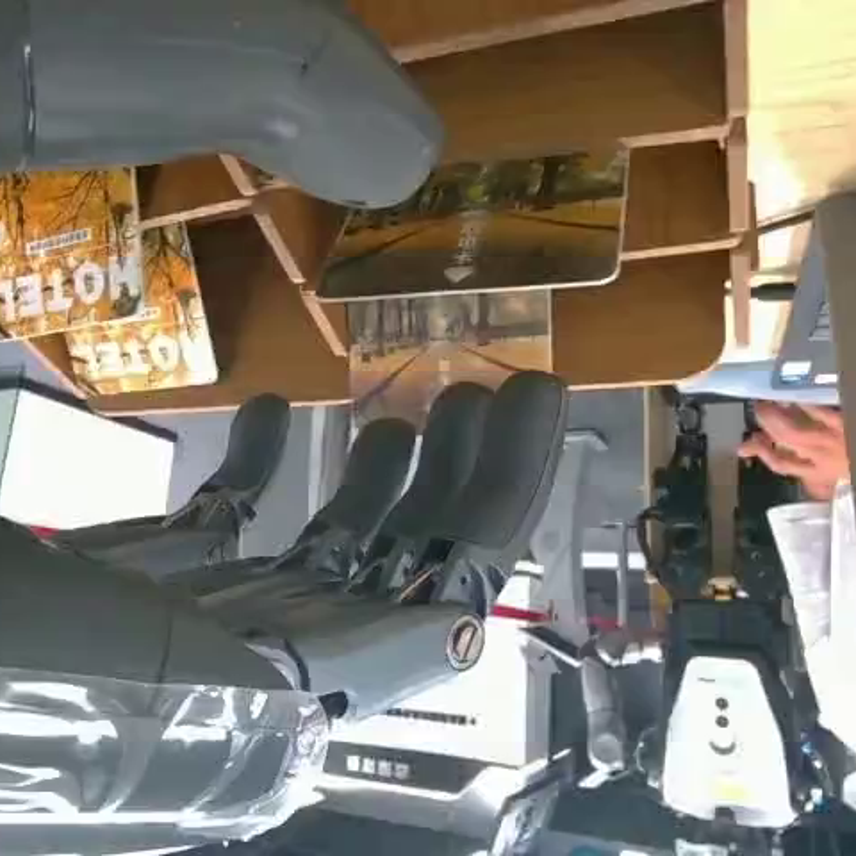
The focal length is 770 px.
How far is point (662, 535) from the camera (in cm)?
199.7
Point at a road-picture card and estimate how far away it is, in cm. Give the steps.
Pixel: (482, 222)
Endpoints: (341, 231), (624, 213)
Size in the image = √((624 - 341)² + (231 - 213)²) = 284 px
Actual size ≈ 5.3 cm
Distance = focal length · actual size / size in the image = 770 · 5.3 / 284 = 14.4 cm
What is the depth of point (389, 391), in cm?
19.8
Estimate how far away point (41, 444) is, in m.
3.196
